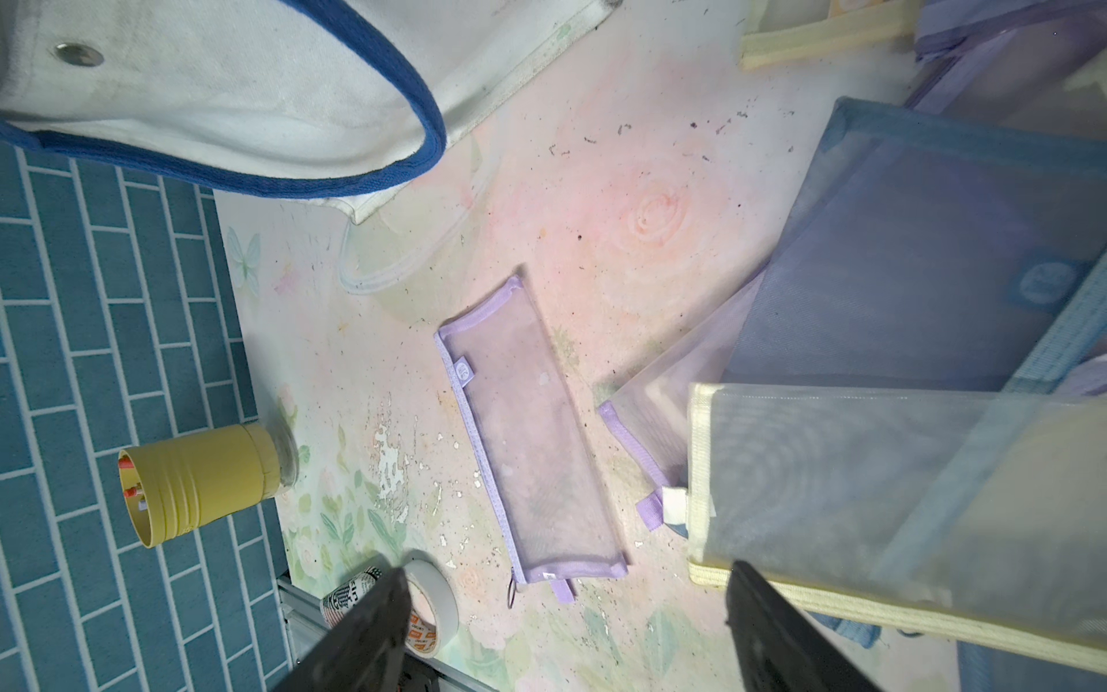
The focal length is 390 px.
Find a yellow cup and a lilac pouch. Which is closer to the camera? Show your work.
Yellow cup: pixel (205, 474), depth ≈ 48.0 cm
Lilac pouch: pixel (493, 344), depth ≈ 33.9 cm
Depths: 33.9 < 48.0
Answer: lilac pouch
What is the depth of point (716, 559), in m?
0.225
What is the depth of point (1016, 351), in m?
0.160
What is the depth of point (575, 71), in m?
0.268
